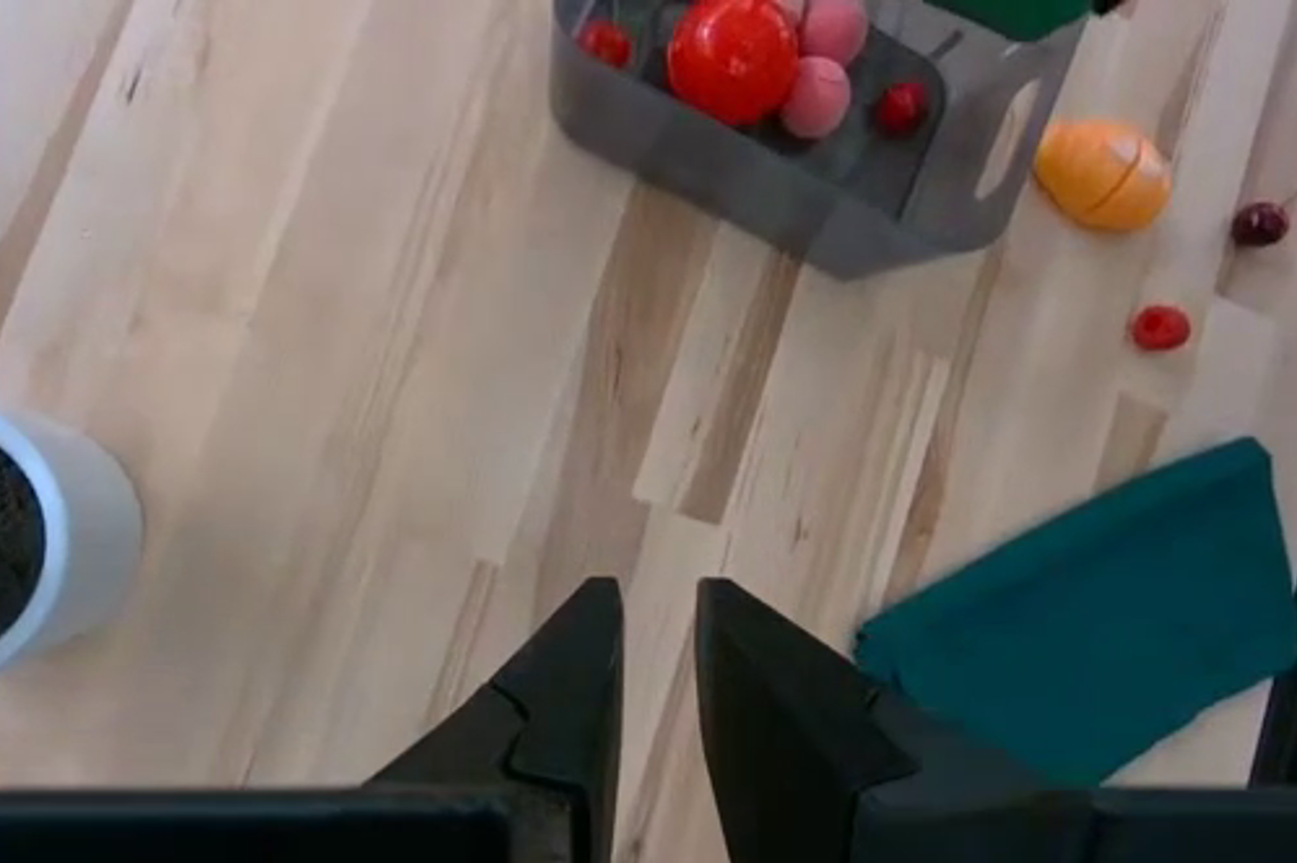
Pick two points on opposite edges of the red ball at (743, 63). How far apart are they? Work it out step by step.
Physical size: about 5.4 cm
Endpoints: (669, 63), (796, 63)
Size in pixels = 796 - 669 = 127 px
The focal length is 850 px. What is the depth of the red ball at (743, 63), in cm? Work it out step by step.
Depth = focal length * physical size / size in pixels = 850 * 5.4 / 127 = 36.1 cm
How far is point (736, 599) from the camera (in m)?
0.099
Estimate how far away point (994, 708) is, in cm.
39.7
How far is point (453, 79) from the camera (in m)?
0.370
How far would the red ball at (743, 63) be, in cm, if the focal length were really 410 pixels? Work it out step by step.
Depth = focal length * physical size / size in pixels = 410 * 5.4 / 127 = 17.4 cm
